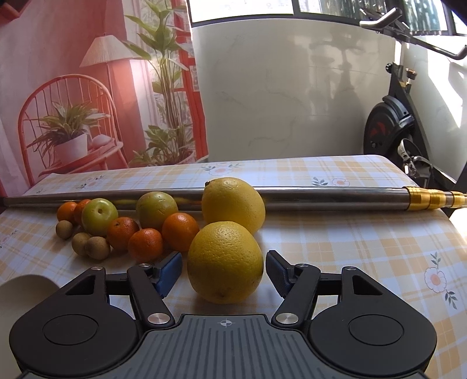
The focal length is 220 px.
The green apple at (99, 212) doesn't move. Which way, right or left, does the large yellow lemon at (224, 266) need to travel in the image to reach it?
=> left
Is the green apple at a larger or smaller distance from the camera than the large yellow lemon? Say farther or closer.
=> farther
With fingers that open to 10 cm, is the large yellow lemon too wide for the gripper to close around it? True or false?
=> false
